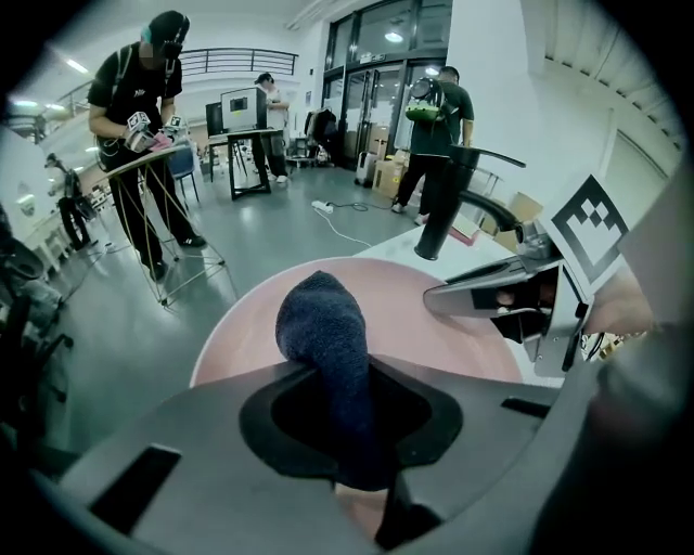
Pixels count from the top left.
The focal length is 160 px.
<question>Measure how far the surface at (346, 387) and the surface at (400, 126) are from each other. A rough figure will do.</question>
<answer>Around 13 ft, point to point.</answer>
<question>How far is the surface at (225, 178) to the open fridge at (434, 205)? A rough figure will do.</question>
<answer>I can't see the open fridge here.</answer>
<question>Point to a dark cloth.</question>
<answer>(321, 320)</answer>
